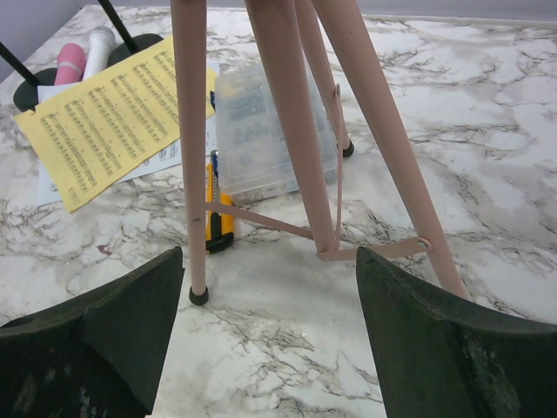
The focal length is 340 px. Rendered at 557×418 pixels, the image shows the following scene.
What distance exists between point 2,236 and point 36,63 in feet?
1.462

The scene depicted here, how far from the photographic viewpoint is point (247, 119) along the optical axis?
425mm

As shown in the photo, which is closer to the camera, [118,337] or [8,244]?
[118,337]

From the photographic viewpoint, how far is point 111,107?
545 mm

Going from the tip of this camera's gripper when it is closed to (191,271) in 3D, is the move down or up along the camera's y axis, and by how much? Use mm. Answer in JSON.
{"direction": "down", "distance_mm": 34}

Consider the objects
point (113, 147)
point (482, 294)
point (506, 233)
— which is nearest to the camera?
point (482, 294)

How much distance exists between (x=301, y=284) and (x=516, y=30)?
0.453 m

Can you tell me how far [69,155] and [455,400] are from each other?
1.936 feet

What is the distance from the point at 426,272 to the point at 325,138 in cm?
17.6

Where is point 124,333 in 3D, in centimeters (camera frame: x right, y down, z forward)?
(-4.4, 3.4, 9.5)

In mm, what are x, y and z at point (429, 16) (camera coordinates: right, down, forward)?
(227, -297, 515)

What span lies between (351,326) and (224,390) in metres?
0.131

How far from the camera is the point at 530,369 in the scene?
0.160ft

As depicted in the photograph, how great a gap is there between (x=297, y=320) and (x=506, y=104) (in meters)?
0.352

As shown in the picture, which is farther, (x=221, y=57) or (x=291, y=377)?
(x=221, y=57)

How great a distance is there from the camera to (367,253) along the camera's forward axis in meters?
0.134

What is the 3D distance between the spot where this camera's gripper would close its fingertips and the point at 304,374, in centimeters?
20.3

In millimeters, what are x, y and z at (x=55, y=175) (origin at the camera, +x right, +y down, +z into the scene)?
(-340, -54, 508)

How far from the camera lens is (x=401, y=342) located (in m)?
0.093

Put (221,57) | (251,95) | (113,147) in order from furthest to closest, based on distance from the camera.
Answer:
(221,57), (113,147), (251,95)

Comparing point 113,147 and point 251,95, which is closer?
point 251,95

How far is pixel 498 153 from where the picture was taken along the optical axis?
0.373 m

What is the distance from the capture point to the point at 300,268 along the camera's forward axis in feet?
1.168

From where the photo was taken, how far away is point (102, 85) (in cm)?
55.9

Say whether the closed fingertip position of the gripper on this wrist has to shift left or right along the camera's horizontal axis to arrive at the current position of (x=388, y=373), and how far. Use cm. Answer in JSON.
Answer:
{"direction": "right", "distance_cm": 3.9}

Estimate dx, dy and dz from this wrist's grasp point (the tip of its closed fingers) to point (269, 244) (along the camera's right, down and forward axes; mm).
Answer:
(-7, 17, 229)

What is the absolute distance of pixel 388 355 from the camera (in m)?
0.104
